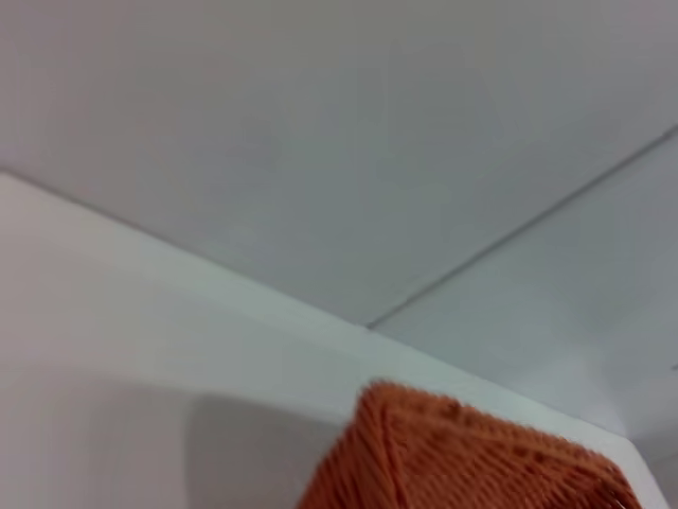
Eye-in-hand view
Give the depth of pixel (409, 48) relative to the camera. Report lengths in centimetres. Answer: 29.8
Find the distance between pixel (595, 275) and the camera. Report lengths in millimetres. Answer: 507
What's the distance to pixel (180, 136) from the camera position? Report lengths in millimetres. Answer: 305
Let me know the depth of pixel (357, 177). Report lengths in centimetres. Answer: 35.5
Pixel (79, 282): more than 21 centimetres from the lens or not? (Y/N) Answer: Y.
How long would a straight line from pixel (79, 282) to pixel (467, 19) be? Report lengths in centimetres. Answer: 21.1
